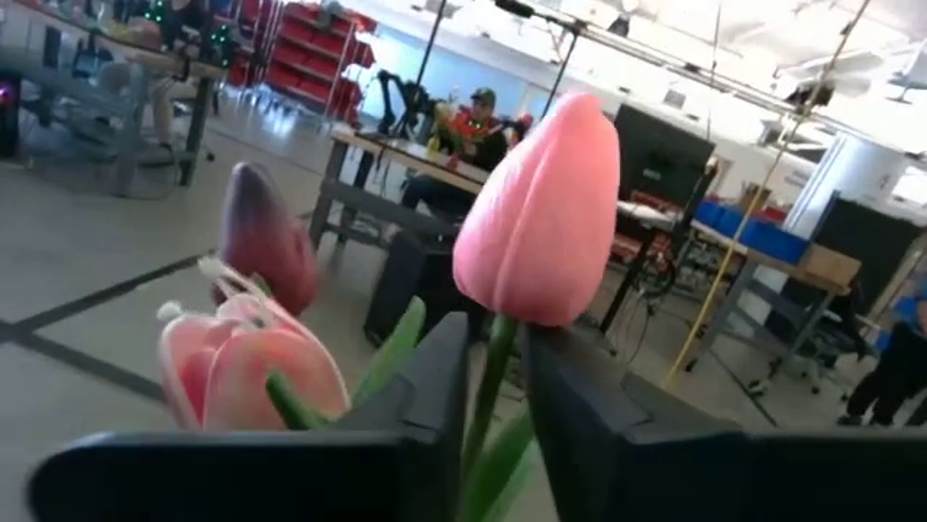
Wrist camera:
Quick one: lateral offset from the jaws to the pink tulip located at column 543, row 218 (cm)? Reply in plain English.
About 0.5 centimeters to the right.

